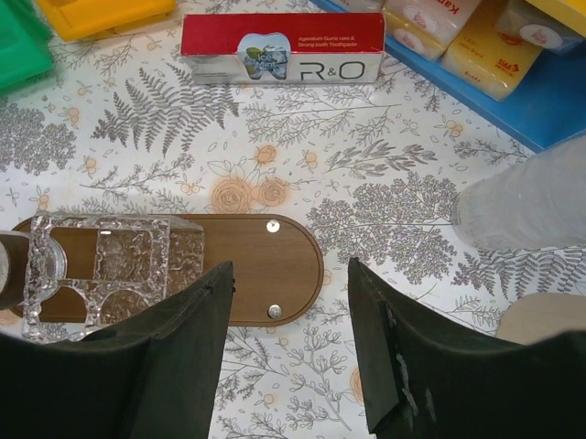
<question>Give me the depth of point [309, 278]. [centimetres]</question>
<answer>Looks like 31.8 centimetres.</answer>
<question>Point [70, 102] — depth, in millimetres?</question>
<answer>I'd estimate 378 millimetres.</answer>
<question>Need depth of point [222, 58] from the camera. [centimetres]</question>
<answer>Approximately 32.8 centimetres.</answer>
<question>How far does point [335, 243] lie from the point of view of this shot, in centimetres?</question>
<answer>About 34.7 centimetres.</answer>
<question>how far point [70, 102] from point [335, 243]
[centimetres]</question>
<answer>Somewhere around 31.6 centimetres.</answer>
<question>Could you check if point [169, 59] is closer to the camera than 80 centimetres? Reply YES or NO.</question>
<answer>YES</answer>
